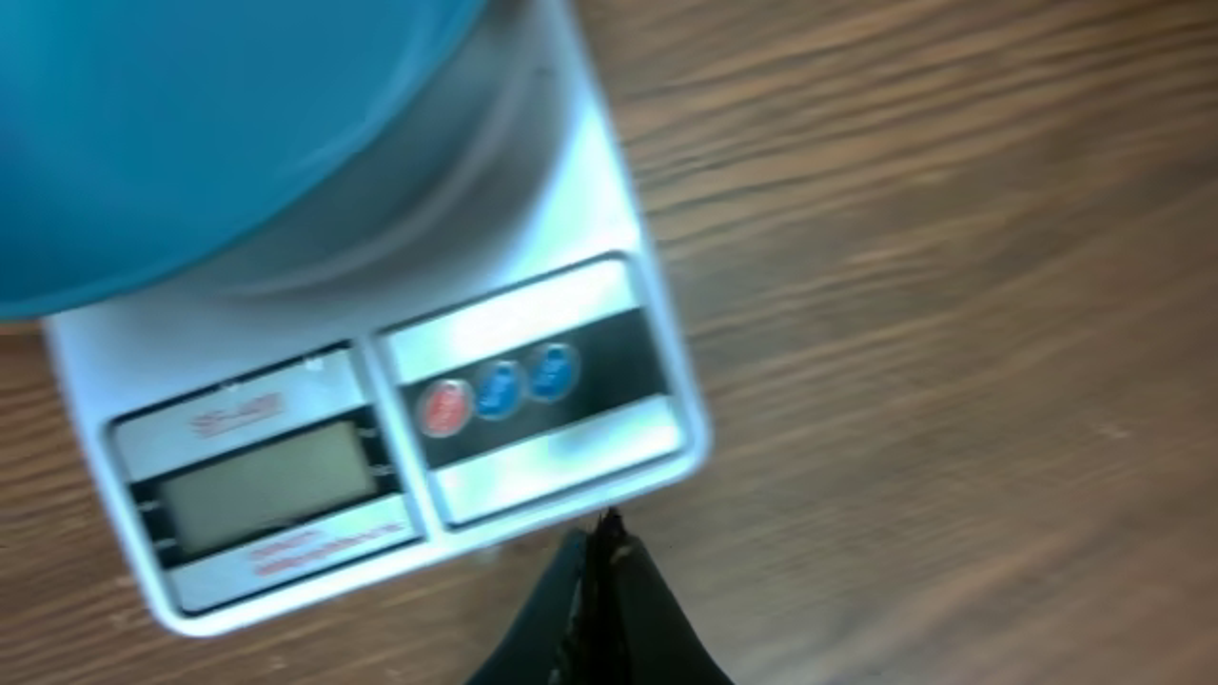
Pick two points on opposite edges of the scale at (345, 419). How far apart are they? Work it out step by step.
Physical size ≈ 15.2 cm
Edge pixels: (74, 421), (643, 227)
Apparent size = √((643 − 74)² + (421 − 227)²) = 601 px
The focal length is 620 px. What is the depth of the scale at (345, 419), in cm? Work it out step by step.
Distance from the camera = focal length × physical size / apparent size = 620 × 15.2 / 601 = 15.7 cm
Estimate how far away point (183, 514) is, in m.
0.157
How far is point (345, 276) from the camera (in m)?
0.156
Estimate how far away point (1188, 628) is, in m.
0.173
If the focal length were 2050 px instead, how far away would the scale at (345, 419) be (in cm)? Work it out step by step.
Distance from the camera = focal length × physical size / apparent size = 2050 × 15.2 / 601 = 51.8 cm
